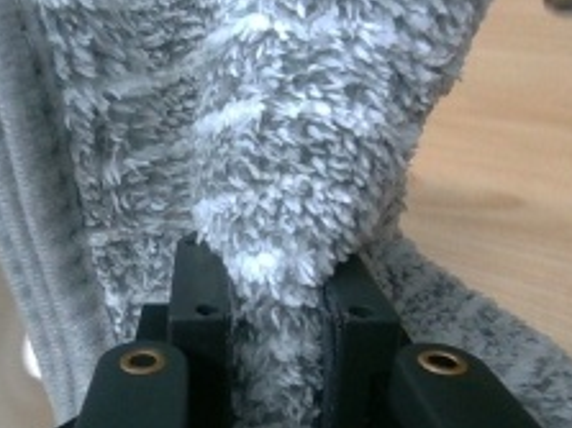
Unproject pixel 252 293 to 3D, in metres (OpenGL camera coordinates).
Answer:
(-0.006, -0.013, -0.090)

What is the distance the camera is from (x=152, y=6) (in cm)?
9.7

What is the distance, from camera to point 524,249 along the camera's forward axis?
25.0 cm

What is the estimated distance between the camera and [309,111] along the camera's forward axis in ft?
0.305

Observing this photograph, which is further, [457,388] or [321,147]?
[321,147]

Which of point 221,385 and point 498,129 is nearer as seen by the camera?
point 221,385

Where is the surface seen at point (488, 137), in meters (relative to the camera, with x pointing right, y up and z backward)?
(0.100, 0.038, -0.301)

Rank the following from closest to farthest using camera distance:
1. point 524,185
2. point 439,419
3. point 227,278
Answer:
point 439,419
point 227,278
point 524,185

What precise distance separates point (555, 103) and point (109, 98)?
0.872 ft

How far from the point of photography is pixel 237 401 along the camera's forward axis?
0.284 ft

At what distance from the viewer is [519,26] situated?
354mm

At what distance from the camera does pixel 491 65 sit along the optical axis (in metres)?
0.337

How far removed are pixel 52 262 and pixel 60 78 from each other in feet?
0.115

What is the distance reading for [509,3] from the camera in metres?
0.372

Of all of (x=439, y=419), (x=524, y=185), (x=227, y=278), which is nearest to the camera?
(x=439, y=419)

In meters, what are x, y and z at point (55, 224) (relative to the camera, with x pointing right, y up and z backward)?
(-0.044, -0.002, -0.102)

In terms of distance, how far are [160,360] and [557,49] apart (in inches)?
12.70

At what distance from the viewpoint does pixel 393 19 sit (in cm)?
9.3

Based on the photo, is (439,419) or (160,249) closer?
(439,419)

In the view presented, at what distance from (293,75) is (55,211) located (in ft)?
0.165

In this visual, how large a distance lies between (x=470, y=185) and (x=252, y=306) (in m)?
0.215

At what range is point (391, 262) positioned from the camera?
133 millimetres

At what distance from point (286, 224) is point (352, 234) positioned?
0.011 m
